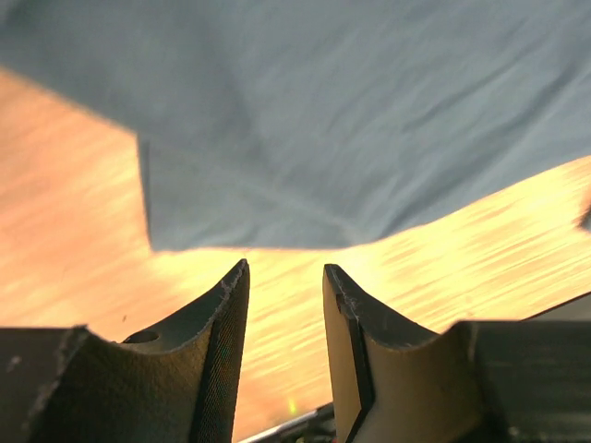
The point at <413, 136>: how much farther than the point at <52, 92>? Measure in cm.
about 5.7 centimetres

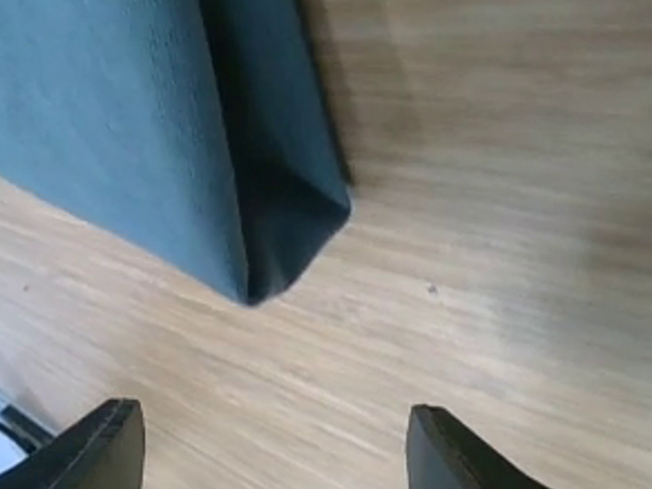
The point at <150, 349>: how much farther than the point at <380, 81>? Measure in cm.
about 18.6 centimetres

